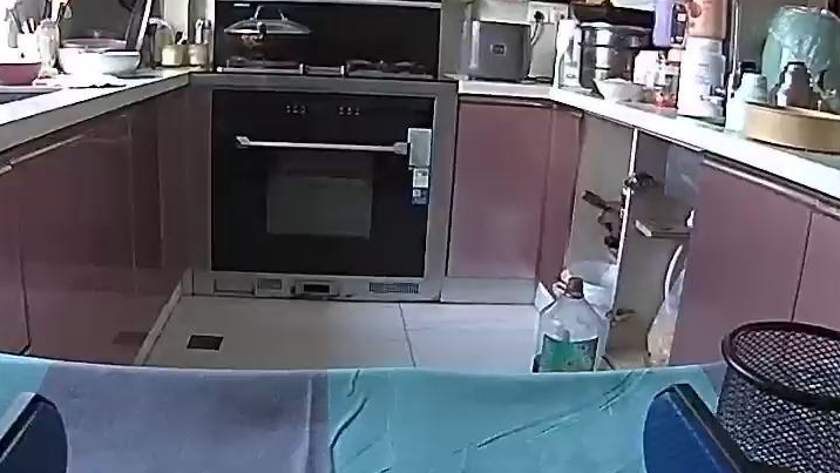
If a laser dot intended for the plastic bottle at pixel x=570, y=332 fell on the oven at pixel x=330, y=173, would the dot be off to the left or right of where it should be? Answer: left
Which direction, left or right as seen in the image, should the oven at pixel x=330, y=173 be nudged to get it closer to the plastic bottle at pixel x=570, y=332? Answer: right
